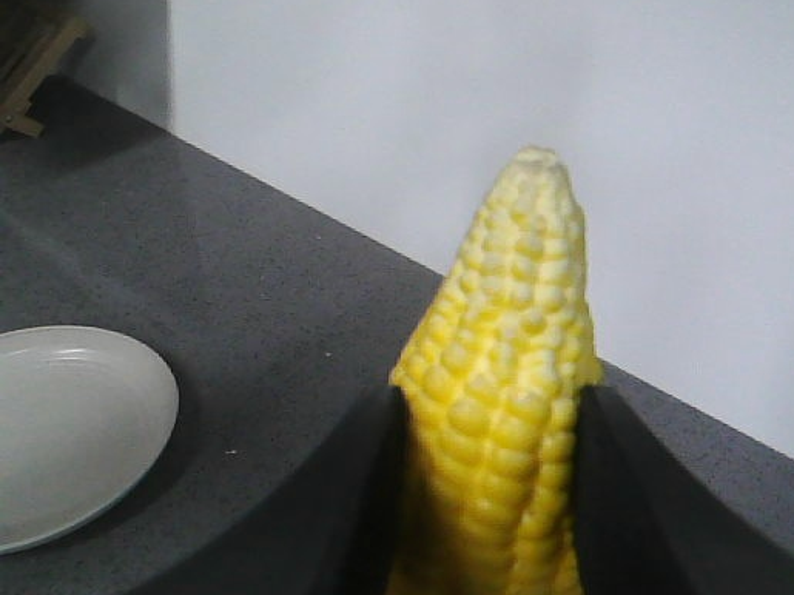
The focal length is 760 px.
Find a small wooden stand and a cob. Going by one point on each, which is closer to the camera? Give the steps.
Small wooden stand: pixel (39, 30), depth ≈ 97.2 cm
Cob: pixel (495, 364), depth ≈ 10.4 cm
Comparison: 10.4 < 97.2
Answer: cob
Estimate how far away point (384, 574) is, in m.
0.093
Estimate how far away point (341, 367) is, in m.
0.688
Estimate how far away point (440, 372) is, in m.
0.107
